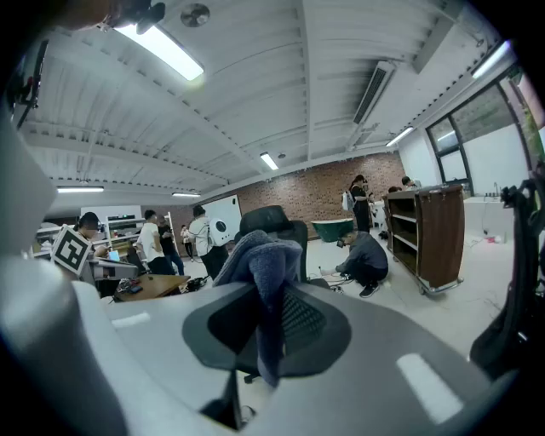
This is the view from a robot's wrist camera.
**Question:** Judging from the image, how far is the spot at pixel x=257, y=328 from the cloth at pixel x=260, y=265 (millimeters)?
**Answer:** 66 mm.

**Question:** What depth does the camera see the cloth at pixel x=260, y=265 at (millimeters)?
**Answer:** 91 mm.

**Question:** Find the depth of the spot at pixel x=297, y=288. (Unit: millimeters)
**Answer:** 81 mm.

**Question:** Estimate depth: the spot at pixel x=295, y=316. (Unit: millimeters)
**Answer:** 74 mm.

**Question:** I'd like the distance from the camera to the spot at pixel x=289, y=295. (Unit: millimeters)
**Answer:** 82 mm.

